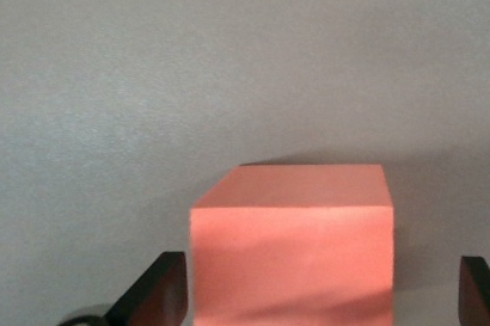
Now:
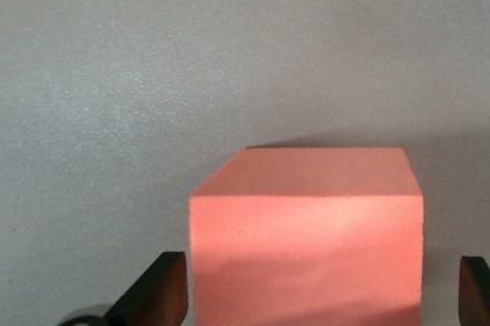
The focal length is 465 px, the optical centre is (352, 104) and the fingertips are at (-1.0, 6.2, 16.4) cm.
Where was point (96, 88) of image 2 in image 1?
[103, 112]
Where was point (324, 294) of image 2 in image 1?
[308, 293]
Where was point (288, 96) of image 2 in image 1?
[278, 118]
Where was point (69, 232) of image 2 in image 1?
[77, 243]
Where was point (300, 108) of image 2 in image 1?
[289, 129]
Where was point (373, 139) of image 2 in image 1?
[355, 156]
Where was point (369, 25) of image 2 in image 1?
[351, 54]
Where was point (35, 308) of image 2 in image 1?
[38, 310]
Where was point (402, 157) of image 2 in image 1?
[379, 172]
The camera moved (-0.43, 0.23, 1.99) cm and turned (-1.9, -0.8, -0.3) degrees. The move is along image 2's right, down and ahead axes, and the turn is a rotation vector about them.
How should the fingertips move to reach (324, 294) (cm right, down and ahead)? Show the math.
Same point in image 1: (308, 293)
Lens distortion: small
Corrected for the turn = (308, 293) rotated by (1.9, 0.8, 0.3) degrees = (314, 275)
Disparity in y = 275 - 294 = -19 px
Pixels from centre = 275 - 104 = 171 px
Depth = (focal length × move down - pixels from centre × move ahead) / disparity = (465 × 0.23 - 171 × 1.99) / (-19) = (106.95 - 340.29) / (-19) = -233.34 / (-19) = 12.3 cm
Right of the camera = (x - centre x) × depth / focal length = (324 - 352) × 12.3 / 465 = -0.7 cm
Down from the camera = (y - centre y) × depth / focal length = (294 - 104) × 12.3 / 465 = 5.0 cm
From the fingertips = (right, down, depth) - fingertips = (-0.7, 5.0, 12.3) - (-1.0, 6.2, 16.4) = (0.3, -1.2, -4.1) cm
Between the fingers? maybe
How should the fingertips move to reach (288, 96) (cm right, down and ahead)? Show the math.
Same point in image 1: (278, 118)
Lens distortion: small
Corrected for the turn = (278, 118) rotated by (1.9, 0.8, 0.3) degrees = (285, 102)
Disparity in y = 102 - 96 = 6 px, too small to triangulate
Depth ≈ 17.5 cm
Right of the camera = (x - centre x) × depth / focal length = (288 - 352) × 17.5 / 465 = -2.4 cm
Down from the camera = (y - centre y) × depth / focal length = (96 - 104) × 17.5 / 465 = -0.3 cm
From the fingertips = (right, down, depth) - fingertips = (-2.4, -0.3, 17.5) - (-1.0, 6.2, 16.4) = (-1.4, -6.5, 1.1) cm
Between the fingers? no
